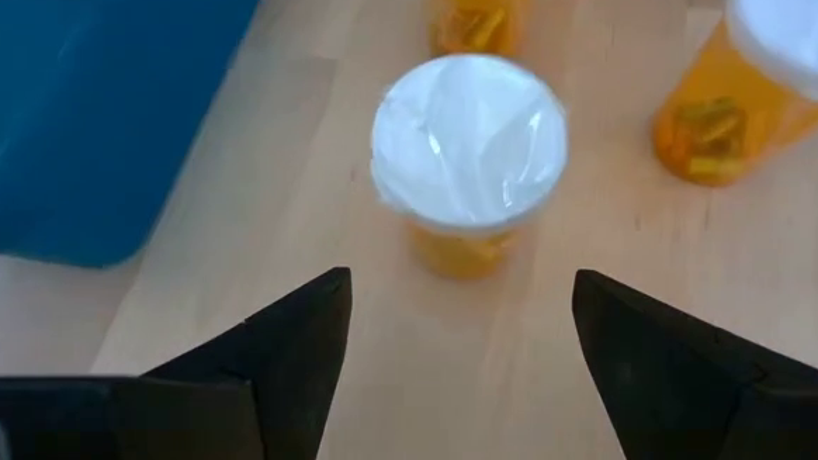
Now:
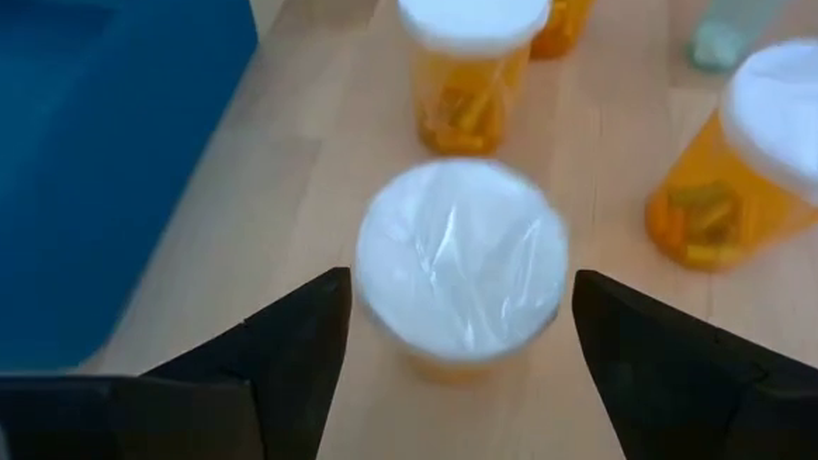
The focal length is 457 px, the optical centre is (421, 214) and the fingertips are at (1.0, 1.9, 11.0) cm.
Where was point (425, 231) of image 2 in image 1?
[434, 118]
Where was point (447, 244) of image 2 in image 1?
[454, 130]
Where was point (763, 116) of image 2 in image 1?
[765, 13]
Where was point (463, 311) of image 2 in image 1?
[467, 188]
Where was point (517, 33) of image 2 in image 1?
out of view
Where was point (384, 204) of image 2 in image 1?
[397, 92]
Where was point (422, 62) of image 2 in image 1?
out of view
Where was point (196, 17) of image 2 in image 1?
out of view
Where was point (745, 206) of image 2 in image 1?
[749, 121]
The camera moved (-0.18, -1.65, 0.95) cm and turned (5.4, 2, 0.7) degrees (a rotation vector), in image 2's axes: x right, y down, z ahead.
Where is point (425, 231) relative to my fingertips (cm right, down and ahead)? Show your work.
In image 1: (434, 118)
Lens distortion: small
With the camera's turn undone = (434, 118) rotated by (-5.4, -2, -0.7) degrees = (417, 162)
Shift in y = 162 - 231 = -69 px
Pixels from centre = 162 - 214 = -52 px
Depth = (focal length · move down - pixels from centre · move ahead) / shift = (457 · (-1.65) - (-52) · 0.95) / (-69) = (-754.05 - (-49.4)) / (-69) = -704.65 / (-69) = 10.2 cm
Right of the camera = (x - centre x) · depth / focal length = (425 - 421) · 10.2 / 457 = 0.1 cm
Down from the camera = (y - centre y) · depth / focal length = (231 - 214) · 10.2 / 457 = 0.4 cm
From the fingertips = (right, down, depth) - fingertips = (0.1, 0.4, 10.2) - (1.0, 1.9, 11.0) = (-0.9, -1.5, -0.8) cm
Between the fingers? maybe
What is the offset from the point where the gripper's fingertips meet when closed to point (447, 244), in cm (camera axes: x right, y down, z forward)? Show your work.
In image 1: (454, 130)
Lens distortion: small
With the camera's turn undone = (454, 130) rotated by (-5.4, -2, -0.7) degrees = (437, 174)
Shift in y = 174 - 244 = -70 px
Pixels from centre = 174 - 214 = -40 px
Depth = (focal length · move down - pixels from centre · move ahead) / shift = (457 · (-1.65) - (-40) · 0.95) / (-70) = (-754.05 - (-38)) / (-70) = -716.05 / (-70) = 10.2 cm
Right of the camera = (x - centre x) · depth / focal length = (447 - 421) · 10.2 / 457 = 0.6 cm
Down from the camera = (y - centre y) · depth / focal length = (244 - 214) · 10.2 / 457 = 0.7 cm
From the fingertips = (right, down, depth) - fingertips = (0.6, 0.7, 10.2) - (1.0, 1.9, 11.0) = (-0.4, -1.2, -0.8) cm
Between the fingers? maybe
